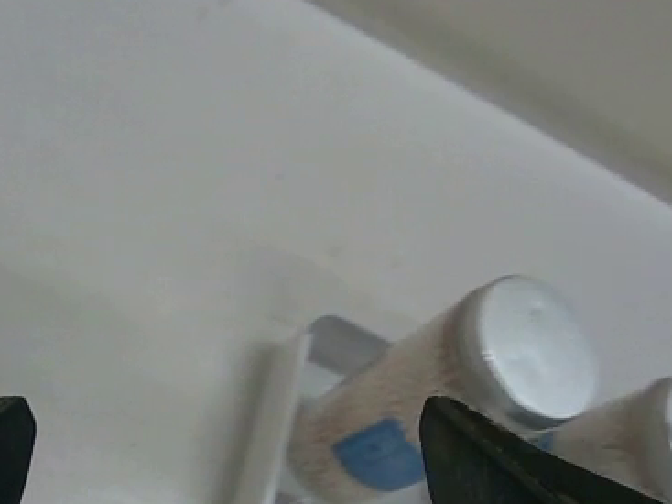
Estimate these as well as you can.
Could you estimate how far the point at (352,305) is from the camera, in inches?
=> 17.1 in
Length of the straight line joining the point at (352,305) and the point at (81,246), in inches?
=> 6.4 in
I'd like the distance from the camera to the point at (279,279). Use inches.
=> 16.4 in
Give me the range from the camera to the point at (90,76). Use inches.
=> 16.6 in
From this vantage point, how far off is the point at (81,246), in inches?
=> 14.3 in
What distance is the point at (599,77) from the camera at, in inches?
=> 24.3 in
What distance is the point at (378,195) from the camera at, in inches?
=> 19.4 in
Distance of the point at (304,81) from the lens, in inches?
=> 20.2 in
